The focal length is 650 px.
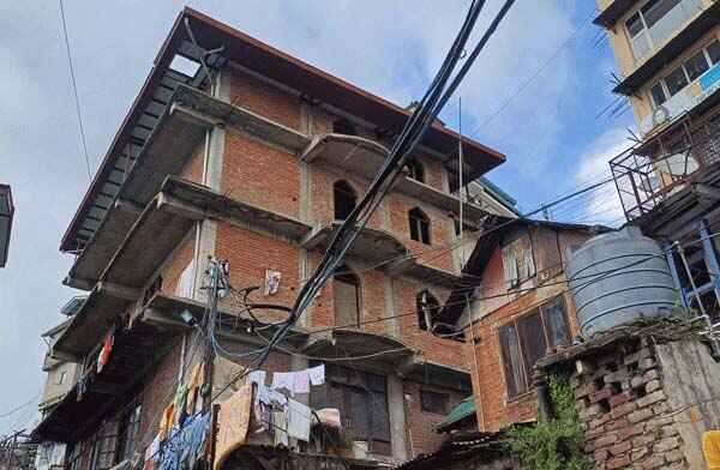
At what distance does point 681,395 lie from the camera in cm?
749

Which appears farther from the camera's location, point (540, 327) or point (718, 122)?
point (718, 122)

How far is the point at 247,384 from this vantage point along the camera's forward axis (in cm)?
1163

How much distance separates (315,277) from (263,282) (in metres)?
8.93

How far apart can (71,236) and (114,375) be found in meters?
9.34

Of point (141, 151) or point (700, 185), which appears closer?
point (700, 185)

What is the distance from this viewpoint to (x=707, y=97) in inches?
774

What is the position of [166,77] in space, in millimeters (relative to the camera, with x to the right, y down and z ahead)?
(-6060, -4934, 20406)

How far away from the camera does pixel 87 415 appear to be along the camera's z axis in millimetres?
21266

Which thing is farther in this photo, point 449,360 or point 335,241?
point 449,360

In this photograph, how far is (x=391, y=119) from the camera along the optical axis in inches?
875

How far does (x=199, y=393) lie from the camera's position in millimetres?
13180

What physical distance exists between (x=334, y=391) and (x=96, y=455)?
850cm

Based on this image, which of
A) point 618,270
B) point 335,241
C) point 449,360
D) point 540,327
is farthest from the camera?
point 449,360

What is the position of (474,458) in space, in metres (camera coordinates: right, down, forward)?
(1.80, 3.51, 10.23)

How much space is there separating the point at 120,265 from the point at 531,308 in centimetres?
1282

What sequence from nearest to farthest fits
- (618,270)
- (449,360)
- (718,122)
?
(618,270) < (718,122) < (449,360)

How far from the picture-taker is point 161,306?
50.0 feet

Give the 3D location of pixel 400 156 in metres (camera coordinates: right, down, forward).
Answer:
(0.38, -0.75, 6.20)

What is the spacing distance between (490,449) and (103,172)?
1813cm

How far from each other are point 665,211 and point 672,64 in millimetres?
14434

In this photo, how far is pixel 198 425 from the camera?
1234cm

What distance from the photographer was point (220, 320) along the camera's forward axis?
15570mm
